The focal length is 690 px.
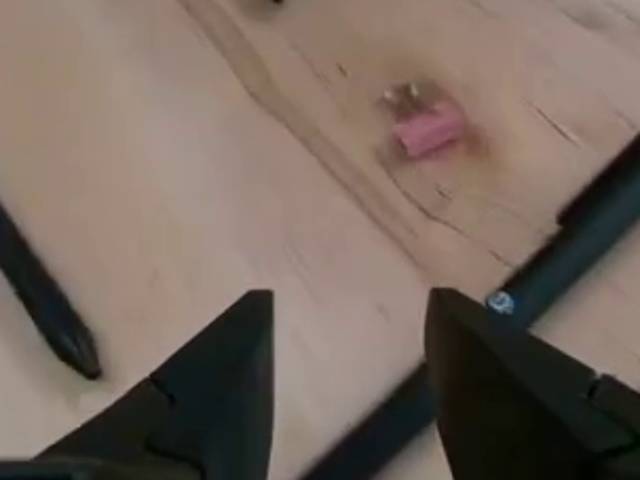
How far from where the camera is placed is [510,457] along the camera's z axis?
0.253 ft

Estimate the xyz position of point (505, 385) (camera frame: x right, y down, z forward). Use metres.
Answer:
(0.020, 0.016, 0.077)

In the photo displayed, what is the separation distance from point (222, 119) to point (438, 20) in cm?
6.8

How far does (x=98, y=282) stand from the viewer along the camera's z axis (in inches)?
6.94

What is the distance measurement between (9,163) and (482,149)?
147mm

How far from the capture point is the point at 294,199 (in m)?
0.172

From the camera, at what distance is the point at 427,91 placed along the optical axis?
0.179 m

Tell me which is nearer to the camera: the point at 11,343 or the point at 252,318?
the point at 252,318

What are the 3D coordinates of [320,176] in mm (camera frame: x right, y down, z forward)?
(0, -16, 174)

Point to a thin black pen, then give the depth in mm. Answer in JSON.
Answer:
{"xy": [539, 273], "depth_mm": 137}

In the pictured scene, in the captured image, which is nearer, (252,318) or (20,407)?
(252,318)

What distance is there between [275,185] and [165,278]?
0.036m

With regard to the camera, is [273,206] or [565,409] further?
[273,206]

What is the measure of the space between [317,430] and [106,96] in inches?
5.34

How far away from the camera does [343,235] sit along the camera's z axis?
0.163m

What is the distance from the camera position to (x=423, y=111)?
17.7 cm

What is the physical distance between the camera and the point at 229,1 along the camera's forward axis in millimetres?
228

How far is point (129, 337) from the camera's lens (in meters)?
0.164
